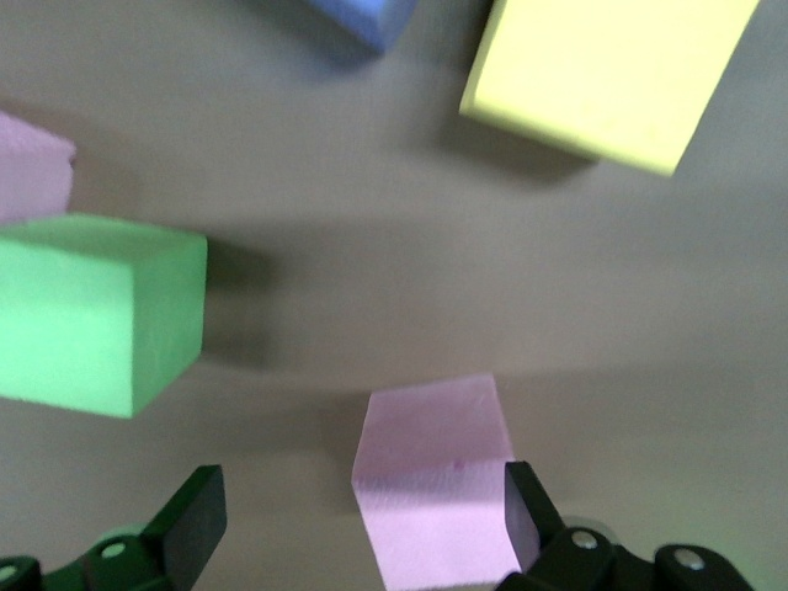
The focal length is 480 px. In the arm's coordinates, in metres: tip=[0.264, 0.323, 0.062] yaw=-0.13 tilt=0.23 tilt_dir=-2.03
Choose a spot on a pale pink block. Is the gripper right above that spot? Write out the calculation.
Pale pink block: at (436, 474)
Where the gripper would land: (383, 376)
Error right in the picture ≈ 0.025 m
Error up in the picture ≈ -0.005 m
Picture right, in the arm's axes = (cos(yaw), sin(yaw)) = (cos(-0.13), sin(-0.13)) = (0.992, -0.130)
Picture up, in the arm's axes = (-sin(yaw), cos(yaw)) = (0.130, 0.992)
Move = error right × picture right + error up × picture up = 0.025 × (0.992, -0.130) + (-0.005) × (0.130, 0.992) = (0.024, -0.008) m
Target = tip + move = (0.264, 0.323) + (0.024, -0.008) = (0.288, 0.315) m
Length of the move = √(0.024² + (-0.008)²) = 0.025 m
Lined up (within 0.02 m)? 0.025 ≥ 0.02, so no
